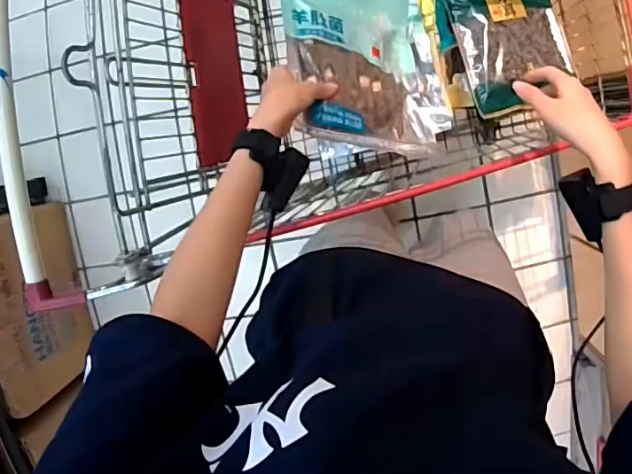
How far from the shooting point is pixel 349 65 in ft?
2.295

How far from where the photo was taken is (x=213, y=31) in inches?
30.63

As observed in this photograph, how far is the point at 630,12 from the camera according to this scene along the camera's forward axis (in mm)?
625

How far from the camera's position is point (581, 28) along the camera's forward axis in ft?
2.623

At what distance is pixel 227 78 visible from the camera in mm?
782

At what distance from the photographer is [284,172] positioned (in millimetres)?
557
